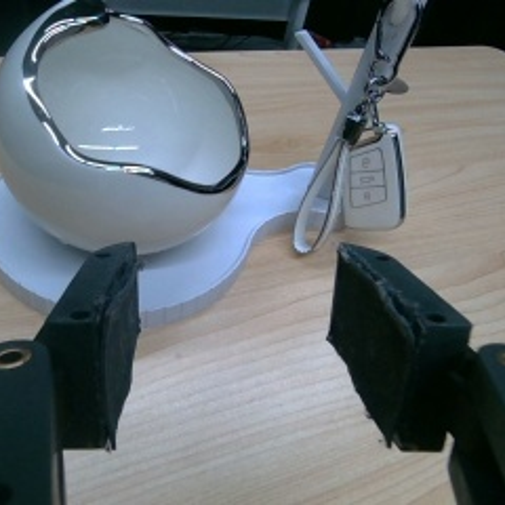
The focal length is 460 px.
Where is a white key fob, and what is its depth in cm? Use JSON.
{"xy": [375, 203], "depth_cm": 28.6}
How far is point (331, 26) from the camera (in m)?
2.21
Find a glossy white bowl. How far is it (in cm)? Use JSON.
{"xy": [120, 139], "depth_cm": 28.5}
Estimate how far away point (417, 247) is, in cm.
32.2
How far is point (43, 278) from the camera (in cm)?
24.7
